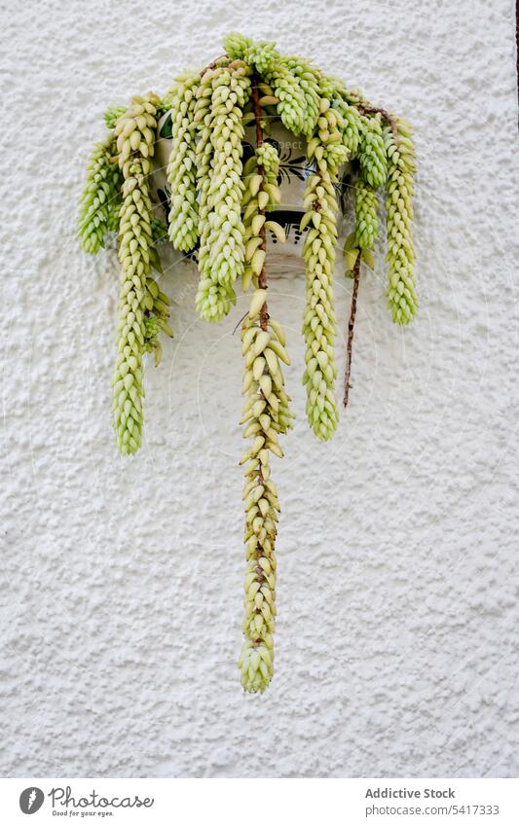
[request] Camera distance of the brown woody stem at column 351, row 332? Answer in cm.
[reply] Around 131.8 cm.
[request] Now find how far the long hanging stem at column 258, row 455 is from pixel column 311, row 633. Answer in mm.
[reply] Around 247 mm.
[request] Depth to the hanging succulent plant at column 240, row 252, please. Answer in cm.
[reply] Around 113.7 cm.
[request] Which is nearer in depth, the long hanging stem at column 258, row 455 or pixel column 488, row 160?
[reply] The long hanging stem at column 258, row 455.
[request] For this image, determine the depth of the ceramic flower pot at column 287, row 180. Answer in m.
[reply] Around 1.219 m.
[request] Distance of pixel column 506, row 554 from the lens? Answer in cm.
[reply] Around 132.7 cm.
